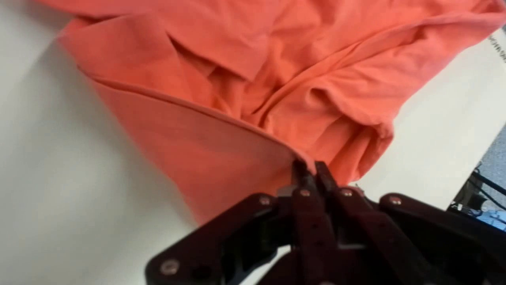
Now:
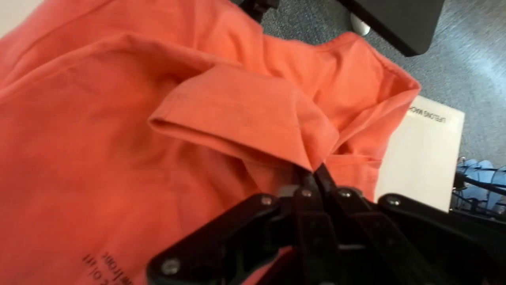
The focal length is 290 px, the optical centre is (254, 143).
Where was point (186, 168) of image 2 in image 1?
out of view
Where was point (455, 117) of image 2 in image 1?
out of view
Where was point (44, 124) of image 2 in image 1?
out of view
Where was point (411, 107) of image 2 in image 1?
[492, 36]
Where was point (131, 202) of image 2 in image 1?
out of view
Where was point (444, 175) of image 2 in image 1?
[491, 123]
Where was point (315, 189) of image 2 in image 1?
on the gripper
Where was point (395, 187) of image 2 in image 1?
[444, 106]
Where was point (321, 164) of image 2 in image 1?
on the gripper
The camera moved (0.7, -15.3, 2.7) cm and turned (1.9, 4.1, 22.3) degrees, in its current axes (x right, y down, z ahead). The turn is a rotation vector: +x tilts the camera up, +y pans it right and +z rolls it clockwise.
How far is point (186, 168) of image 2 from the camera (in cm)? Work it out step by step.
In image 1: out of view, so can't triangulate
Estimated depth: about 19.9 cm
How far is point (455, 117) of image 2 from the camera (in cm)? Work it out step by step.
In image 1: out of view, so can't triangulate
Estimated depth: about 35.0 cm
